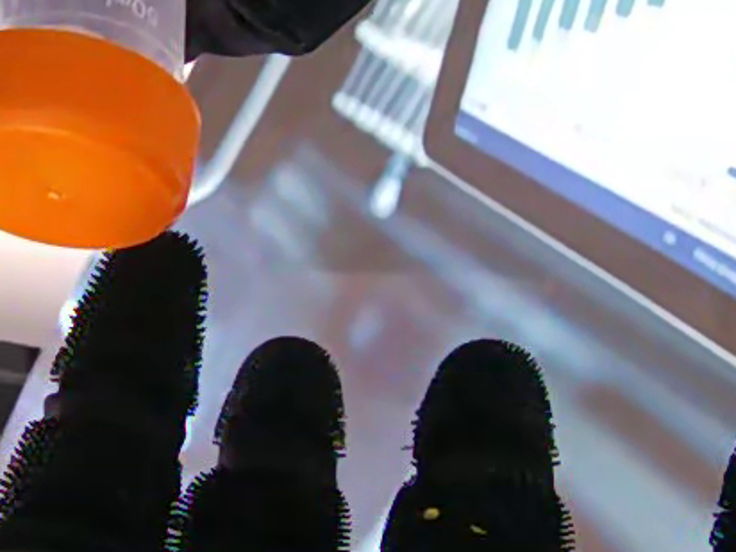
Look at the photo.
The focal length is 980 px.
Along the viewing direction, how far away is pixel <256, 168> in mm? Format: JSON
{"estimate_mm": 1003}
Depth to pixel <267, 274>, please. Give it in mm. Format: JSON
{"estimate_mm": 959}
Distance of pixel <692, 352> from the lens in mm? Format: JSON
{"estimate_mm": 666}
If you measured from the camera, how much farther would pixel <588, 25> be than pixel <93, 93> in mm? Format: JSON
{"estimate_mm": 657}
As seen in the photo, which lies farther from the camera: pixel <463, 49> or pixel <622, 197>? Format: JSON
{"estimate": "pixel <463, 49>"}
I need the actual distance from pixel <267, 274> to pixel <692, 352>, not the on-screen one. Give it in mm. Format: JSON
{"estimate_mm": 424}
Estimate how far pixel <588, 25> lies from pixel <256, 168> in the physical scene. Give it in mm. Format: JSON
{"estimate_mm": 368}
